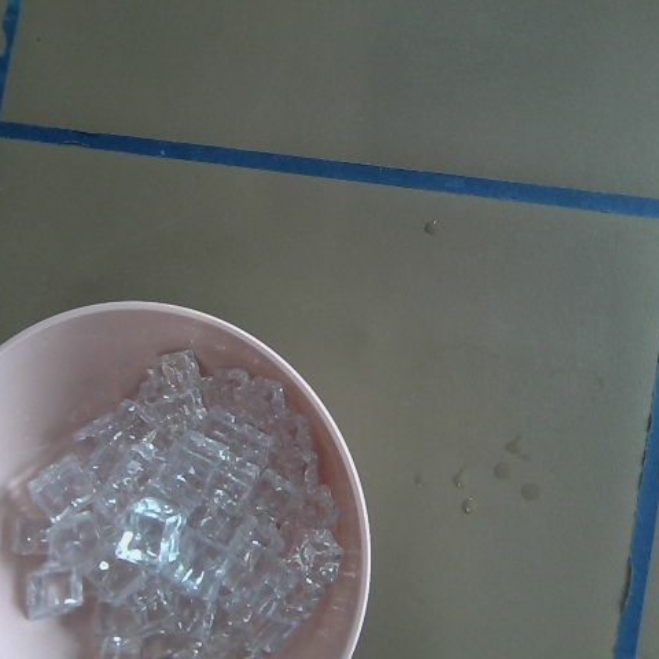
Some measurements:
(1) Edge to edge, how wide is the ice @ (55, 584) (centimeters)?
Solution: 2.7
